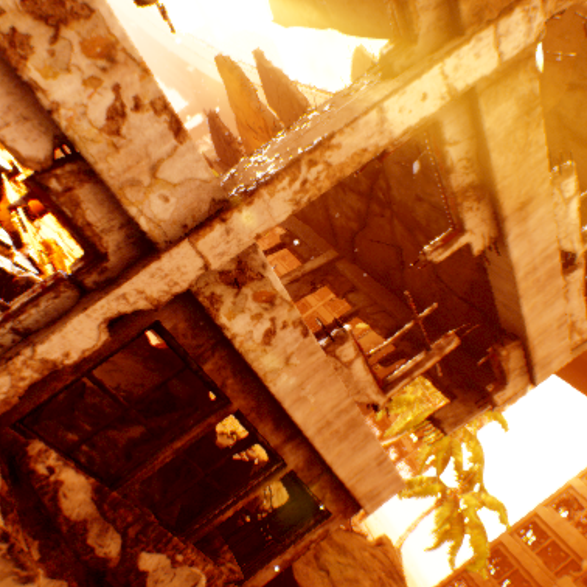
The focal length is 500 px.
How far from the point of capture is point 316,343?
503 centimetres

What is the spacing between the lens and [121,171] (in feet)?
11.0

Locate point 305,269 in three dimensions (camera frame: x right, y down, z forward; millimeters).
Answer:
(222, -579, 11522)

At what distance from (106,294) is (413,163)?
466 cm

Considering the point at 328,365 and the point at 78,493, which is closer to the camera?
the point at 78,493

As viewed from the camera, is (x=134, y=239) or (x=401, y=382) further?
(x=401, y=382)

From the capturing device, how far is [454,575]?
34174mm

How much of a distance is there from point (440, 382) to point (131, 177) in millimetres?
6673

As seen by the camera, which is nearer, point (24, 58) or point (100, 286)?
point (24, 58)

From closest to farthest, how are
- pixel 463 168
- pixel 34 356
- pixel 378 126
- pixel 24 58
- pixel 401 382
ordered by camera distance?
pixel 24 58 < pixel 34 356 < pixel 378 126 < pixel 463 168 < pixel 401 382

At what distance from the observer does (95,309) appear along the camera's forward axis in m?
3.69

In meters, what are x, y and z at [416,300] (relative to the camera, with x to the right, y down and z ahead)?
(2.23, 0.11, 9.34)

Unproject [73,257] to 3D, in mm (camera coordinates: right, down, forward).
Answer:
(-5739, -966, 12476)

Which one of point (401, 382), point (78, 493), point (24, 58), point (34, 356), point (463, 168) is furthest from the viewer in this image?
point (401, 382)

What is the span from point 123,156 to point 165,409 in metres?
4.64

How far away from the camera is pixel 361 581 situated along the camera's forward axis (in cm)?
977

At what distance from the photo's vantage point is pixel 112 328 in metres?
3.91

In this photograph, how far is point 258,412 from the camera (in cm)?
532

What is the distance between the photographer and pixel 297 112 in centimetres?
1745

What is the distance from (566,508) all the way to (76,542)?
38.0 metres

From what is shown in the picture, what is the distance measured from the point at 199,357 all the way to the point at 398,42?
319 cm

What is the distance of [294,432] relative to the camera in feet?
18.8

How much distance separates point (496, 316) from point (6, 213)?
27.4ft
